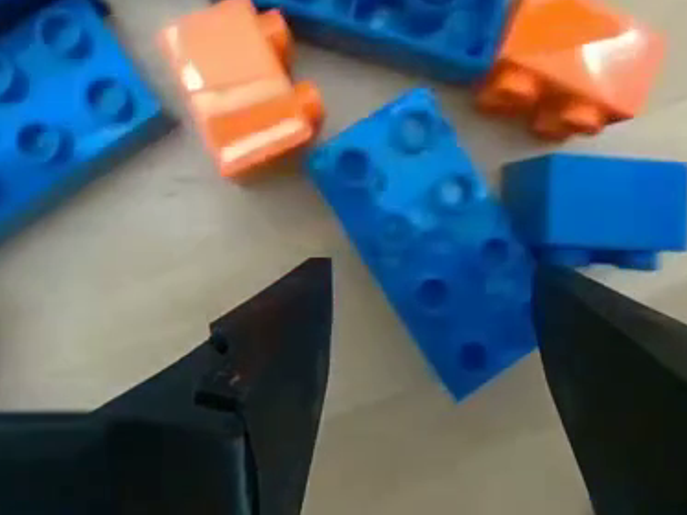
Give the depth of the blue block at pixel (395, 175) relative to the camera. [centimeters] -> About 13.1 cm.
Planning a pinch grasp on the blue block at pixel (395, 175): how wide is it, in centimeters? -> About 3.1 cm.
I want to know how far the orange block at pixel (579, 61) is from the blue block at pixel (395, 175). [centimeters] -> About 4.6 cm.
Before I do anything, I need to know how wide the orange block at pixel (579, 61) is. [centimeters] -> About 3.3 cm.
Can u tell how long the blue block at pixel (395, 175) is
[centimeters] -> About 6.3 cm.
